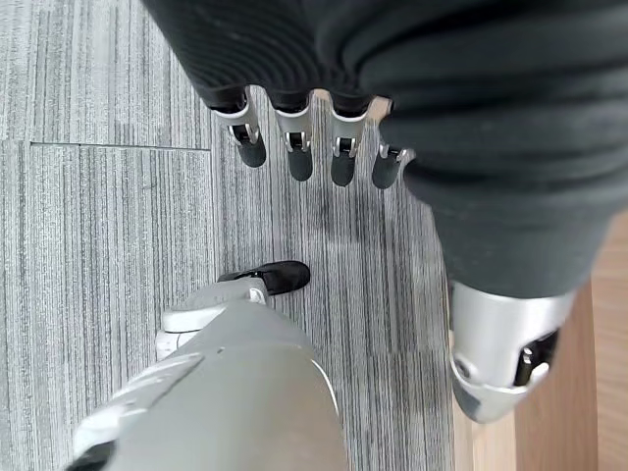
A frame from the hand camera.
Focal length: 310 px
farther item, the point at (29, 109) vs the point at (456, 365): The point at (29, 109)
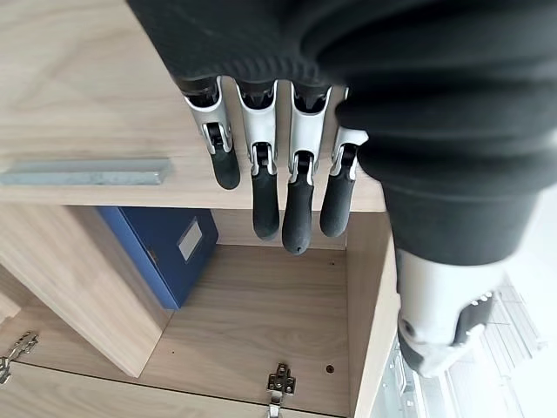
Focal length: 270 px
farther item, the point at (459, 249) vs the point at (353, 162): The point at (353, 162)
